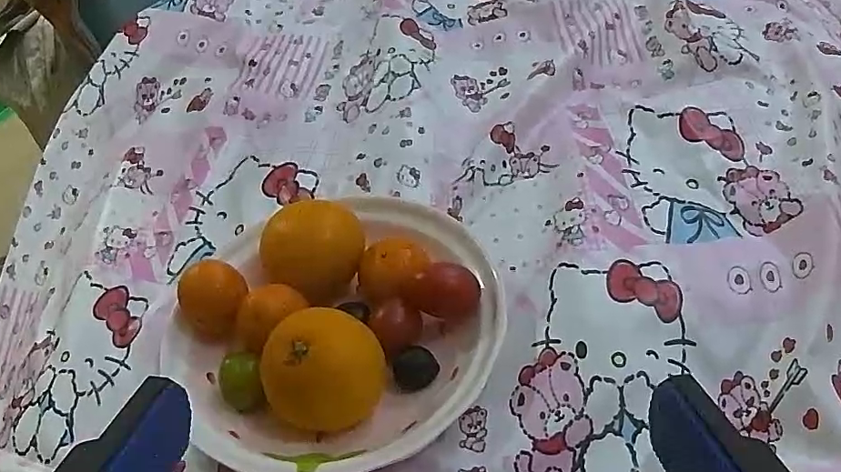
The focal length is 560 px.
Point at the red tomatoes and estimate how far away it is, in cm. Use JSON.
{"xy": [447, 288], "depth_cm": 29.2}
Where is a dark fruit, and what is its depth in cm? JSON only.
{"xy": [417, 368], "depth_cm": 28.1}
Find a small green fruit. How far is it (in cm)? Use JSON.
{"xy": [242, 379], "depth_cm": 27.9}
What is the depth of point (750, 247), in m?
0.289
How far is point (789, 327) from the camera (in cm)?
24.9
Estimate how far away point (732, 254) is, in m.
0.289
